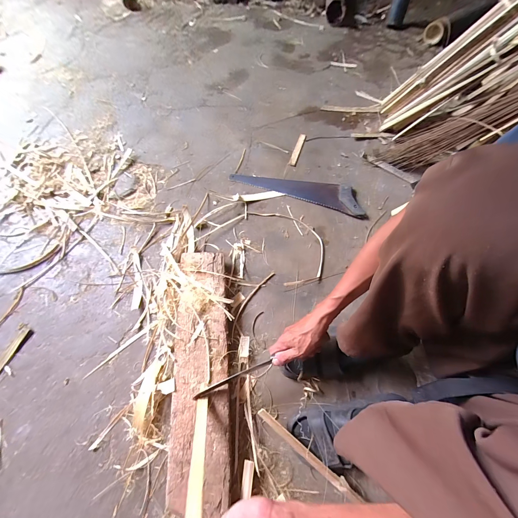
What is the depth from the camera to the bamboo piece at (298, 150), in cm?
85.3
